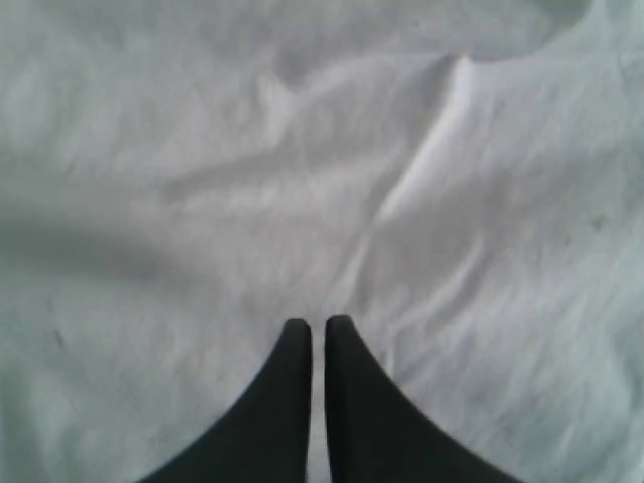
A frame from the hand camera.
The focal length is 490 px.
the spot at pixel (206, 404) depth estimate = 159 mm.
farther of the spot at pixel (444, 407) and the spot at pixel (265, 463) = The spot at pixel (444, 407).
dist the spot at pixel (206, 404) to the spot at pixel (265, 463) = 104 mm.
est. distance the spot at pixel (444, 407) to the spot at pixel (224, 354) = 71 mm.
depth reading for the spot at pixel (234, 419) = 76 mm.
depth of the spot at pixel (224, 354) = 157 mm.
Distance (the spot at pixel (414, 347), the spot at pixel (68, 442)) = 115 mm.
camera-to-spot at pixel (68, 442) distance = 162 mm.
